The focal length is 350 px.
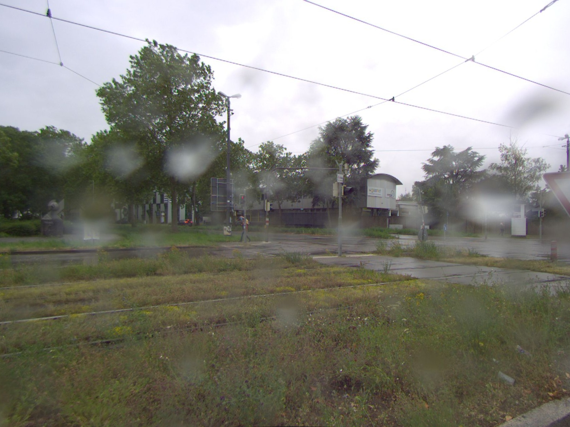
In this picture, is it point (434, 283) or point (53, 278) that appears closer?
point (434, 283)

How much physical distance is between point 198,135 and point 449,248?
22439 mm

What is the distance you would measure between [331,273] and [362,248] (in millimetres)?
7768

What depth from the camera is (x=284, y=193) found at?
204 ft

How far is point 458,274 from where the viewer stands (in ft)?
29.9

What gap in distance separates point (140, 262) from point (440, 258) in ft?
34.0

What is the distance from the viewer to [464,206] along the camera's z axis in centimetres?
6798

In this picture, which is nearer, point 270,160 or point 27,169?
point 27,169

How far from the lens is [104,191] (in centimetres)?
3914

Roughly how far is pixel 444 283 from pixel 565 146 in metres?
40.0

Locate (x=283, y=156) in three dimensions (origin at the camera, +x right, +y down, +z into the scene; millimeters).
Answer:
(-233, -9072, 58092)

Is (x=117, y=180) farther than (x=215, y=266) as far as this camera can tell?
Yes

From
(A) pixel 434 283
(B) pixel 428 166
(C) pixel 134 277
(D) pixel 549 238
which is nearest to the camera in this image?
(A) pixel 434 283

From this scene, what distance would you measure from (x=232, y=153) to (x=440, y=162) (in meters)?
52.4

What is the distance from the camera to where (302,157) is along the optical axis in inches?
1962

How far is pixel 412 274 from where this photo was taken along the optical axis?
9043 millimetres

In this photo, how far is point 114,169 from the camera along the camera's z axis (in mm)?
33609

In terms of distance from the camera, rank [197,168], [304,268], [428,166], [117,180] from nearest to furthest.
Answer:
[304,268]
[117,180]
[197,168]
[428,166]

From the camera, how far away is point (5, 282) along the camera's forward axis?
7745mm

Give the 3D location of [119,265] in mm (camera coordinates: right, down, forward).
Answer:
(-4241, 1285, 9146)

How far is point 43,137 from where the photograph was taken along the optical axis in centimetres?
6562

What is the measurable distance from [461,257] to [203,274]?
9.45 m

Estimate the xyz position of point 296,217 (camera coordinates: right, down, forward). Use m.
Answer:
(2.37, 0.76, 71.53)
